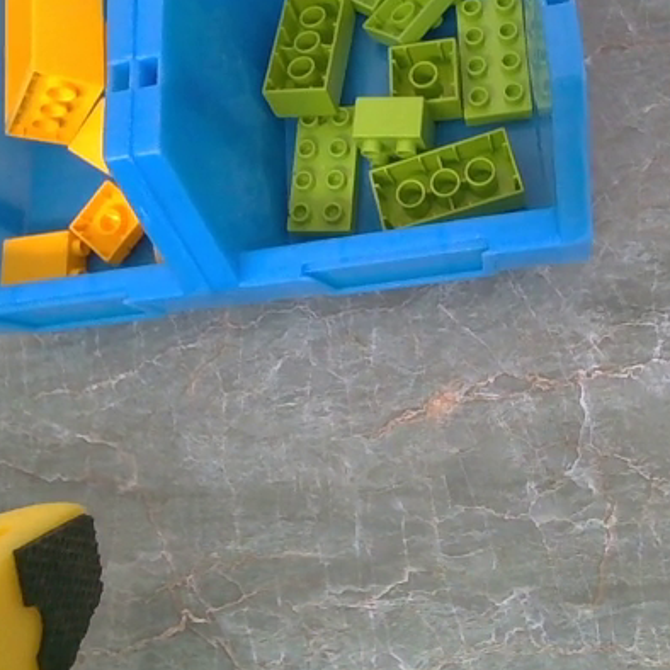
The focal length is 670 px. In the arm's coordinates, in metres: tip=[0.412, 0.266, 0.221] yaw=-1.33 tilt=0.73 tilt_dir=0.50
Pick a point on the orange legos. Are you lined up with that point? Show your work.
Orange legos: at (53, 19)
Going straight down, the gripper lands at: (522, 481)
Gap right in the picture ≈ -0.207 m
Gap up in the picture ≈ 0.211 m
Picture right, in the arm's axes = (cos(yaw), sin(yaw)) = (cos(-1.33), sin(-1.33)) = (0.238, -0.971)
Picture up, in the arm's axes = (-sin(yaw), cos(yaw)) = (0.971, 0.238)
Move = gap right × picture right + gap up × picture up = -0.207 × (0.238, -0.971) + 0.211 × (0.971, 0.238) = (0.156, 0.251) m
Goal = tip + move = (0.412, 0.266) + (0.156, 0.251) = (0.568, 0.517) m
Length of the move = √(0.156² + 0.251²) = 0.296 m
Lined up (within 0.02 m)? 0.296 ≥ 0.02, so no
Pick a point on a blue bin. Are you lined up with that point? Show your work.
Blue bin: at (374, 267)
Going straight down, the gripper lands at: (522, 481)
Gap right in the picture ≈ -0.052 m
Gap up in the picture ≈ 0.084 m
Picture right, in the arm's axes = (cos(yaw), sin(yaw)) = (cos(-1.33), sin(-1.33)) = (0.238, -0.971)
Picture up, in the arm's axes = (-sin(yaw), cos(yaw)) = (0.971, 0.238)
Move = gap right × picture right + gap up × picture up = -0.052 × (0.238, -0.971) + 0.084 × (0.971, 0.238) = (0.069, 0.070) m
Goal = tip + move = (0.412, 0.266) + (0.069, 0.070) = (0.481, 0.336) m
Length of the move = √(0.069² + 0.070²) = 0.098 m
Lined up (within 0.02 m)? 0.098 ≥ 0.02, so no
